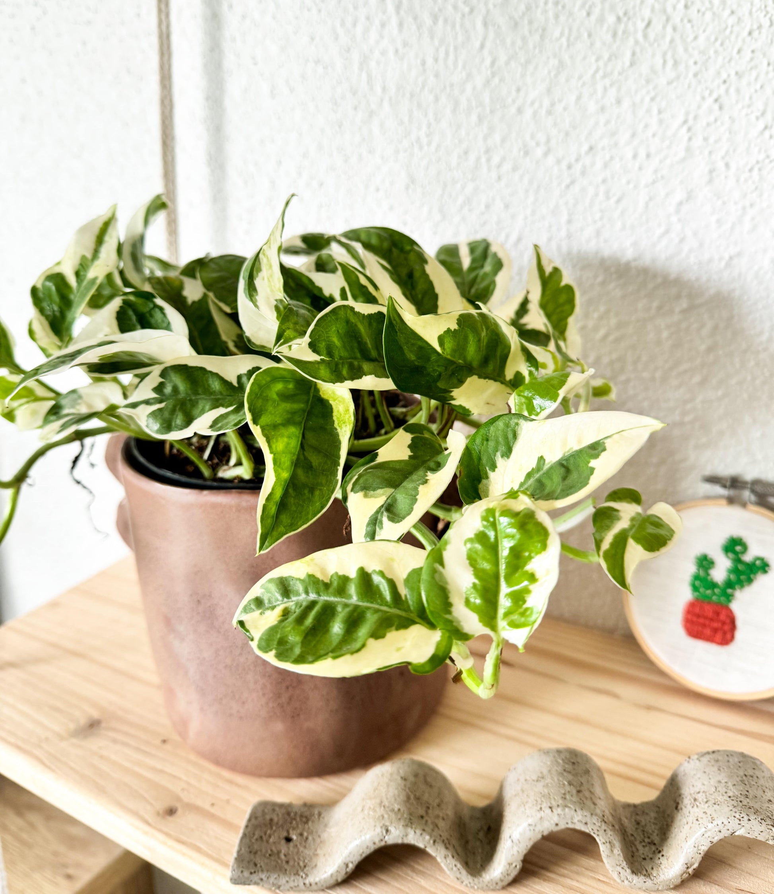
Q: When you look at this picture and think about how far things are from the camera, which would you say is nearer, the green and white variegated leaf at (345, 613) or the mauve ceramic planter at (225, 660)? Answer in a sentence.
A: Between the mauve ceramic planter at (225, 660) and the green and white variegated leaf at (345, 613), the nearer to the camera turns out to be the green and white variegated leaf.
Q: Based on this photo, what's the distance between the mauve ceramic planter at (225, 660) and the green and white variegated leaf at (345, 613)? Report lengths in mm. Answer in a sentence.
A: Between the mauve ceramic planter at (225, 660) and the green and white variegated leaf at (345, 613), the distance is 131 mm.
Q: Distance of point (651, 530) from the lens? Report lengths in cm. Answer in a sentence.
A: Measured from the camera, point (651, 530) is 44.2 cm away.
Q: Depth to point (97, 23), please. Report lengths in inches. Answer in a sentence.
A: Seen from the camera, point (97, 23) lies at a depth of 26.9 in.
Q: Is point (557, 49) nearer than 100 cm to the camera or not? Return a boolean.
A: true
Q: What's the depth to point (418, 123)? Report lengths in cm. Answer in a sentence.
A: The depth of point (418, 123) is 59.8 cm.
